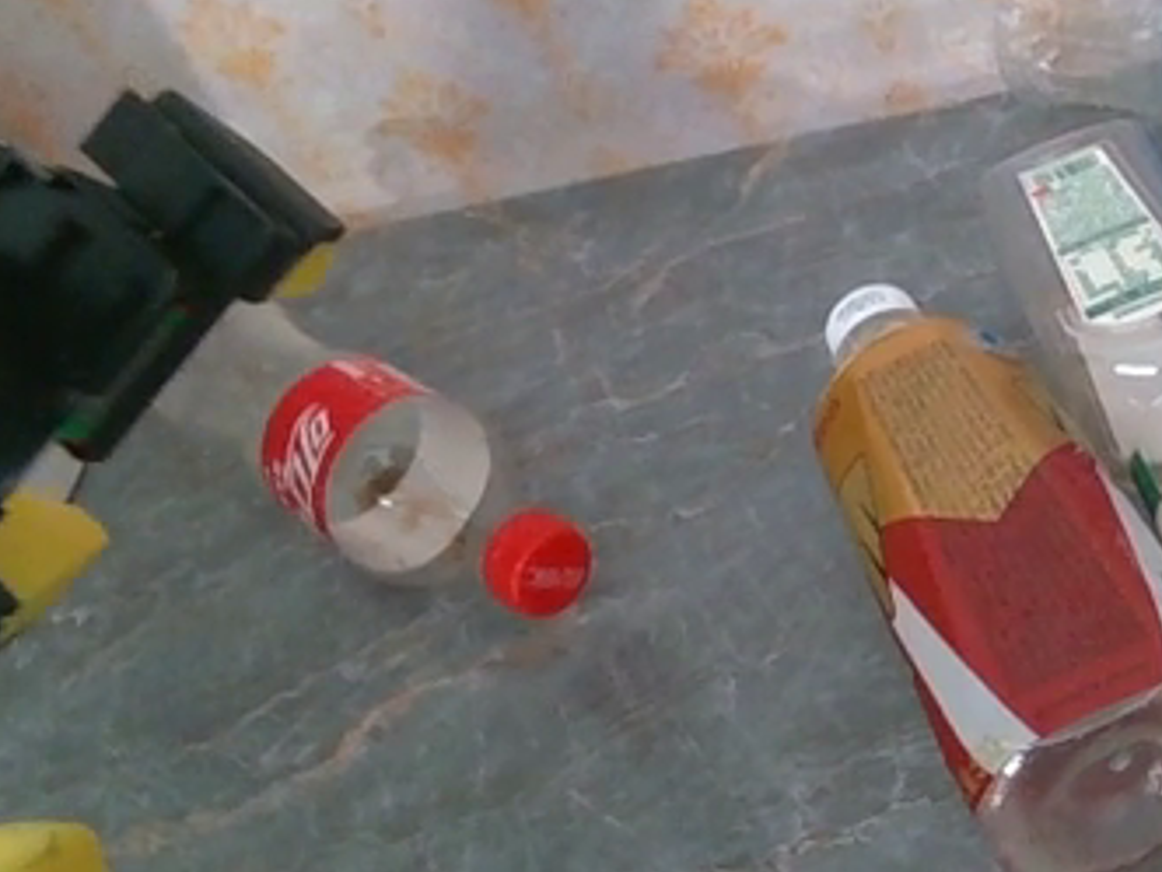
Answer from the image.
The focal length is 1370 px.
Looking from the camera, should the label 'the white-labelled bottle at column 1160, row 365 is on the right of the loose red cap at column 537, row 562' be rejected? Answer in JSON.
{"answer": "no"}

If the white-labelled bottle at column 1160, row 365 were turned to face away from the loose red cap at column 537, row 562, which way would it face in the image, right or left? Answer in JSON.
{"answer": "right"}

